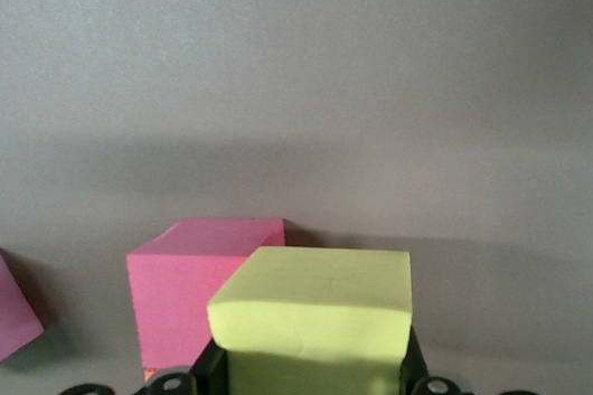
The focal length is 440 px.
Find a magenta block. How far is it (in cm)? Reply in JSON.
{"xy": [10, 323], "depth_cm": 26.0}
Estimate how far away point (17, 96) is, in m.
0.244
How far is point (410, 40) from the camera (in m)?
0.218
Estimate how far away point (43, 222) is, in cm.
26.1
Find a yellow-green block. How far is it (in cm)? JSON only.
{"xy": [311, 321], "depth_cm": 13.5}
